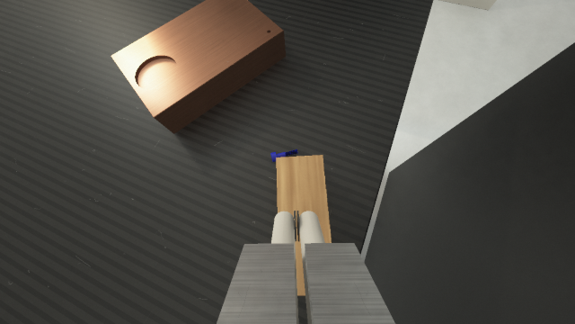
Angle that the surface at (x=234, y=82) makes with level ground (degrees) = 90
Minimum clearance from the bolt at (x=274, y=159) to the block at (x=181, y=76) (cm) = 11.0
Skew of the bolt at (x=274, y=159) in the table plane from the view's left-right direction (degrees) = 13
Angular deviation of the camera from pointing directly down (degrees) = 19
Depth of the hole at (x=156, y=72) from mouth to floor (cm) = 0.5
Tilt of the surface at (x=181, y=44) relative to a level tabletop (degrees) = 0
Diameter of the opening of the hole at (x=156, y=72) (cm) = 5.4
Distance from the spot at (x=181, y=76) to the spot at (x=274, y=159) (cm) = 15.5
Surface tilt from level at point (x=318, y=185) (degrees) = 0
